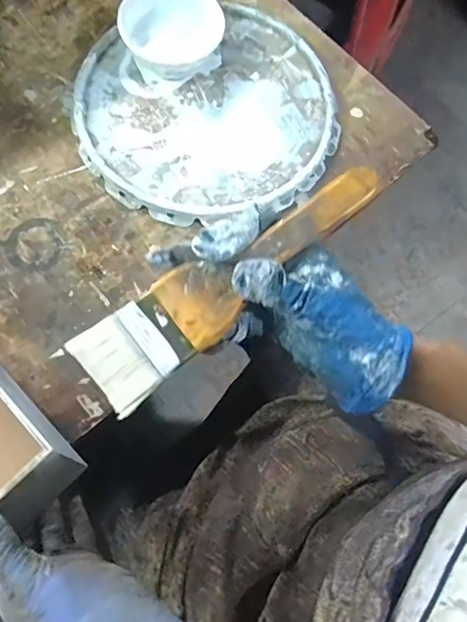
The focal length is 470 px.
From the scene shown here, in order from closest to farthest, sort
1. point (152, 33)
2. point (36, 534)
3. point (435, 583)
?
point (435, 583), point (36, 534), point (152, 33)

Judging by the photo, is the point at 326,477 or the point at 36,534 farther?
the point at 326,477

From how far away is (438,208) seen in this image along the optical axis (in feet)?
4.009

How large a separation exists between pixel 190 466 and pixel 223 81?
1.576ft

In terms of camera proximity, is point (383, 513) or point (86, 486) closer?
point (383, 513)

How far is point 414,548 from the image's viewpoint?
0.749 feet

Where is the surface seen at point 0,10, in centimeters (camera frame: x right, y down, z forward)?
(-29.3, -37.8, 58.3)

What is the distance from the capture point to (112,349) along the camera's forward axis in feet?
0.901

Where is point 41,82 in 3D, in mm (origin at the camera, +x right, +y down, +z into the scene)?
(-229, -272, 553)

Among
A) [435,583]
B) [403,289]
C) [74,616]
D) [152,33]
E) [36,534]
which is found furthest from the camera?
[403,289]

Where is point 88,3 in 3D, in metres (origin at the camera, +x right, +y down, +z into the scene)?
(-0.185, -0.393, 0.594)

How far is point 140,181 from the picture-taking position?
0.504m

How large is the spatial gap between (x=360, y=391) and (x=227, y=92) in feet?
1.365

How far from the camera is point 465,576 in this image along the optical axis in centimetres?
19.1

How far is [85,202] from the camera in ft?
1.661

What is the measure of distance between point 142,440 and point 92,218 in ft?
0.935

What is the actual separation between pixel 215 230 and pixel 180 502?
1.000ft

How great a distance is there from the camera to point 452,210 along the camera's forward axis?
1236 millimetres

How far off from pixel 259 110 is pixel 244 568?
481 mm

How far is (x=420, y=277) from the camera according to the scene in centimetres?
117.0

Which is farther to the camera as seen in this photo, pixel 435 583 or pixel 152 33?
pixel 152 33

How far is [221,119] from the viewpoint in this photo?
0.543m

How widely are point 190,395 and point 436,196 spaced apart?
0.807m
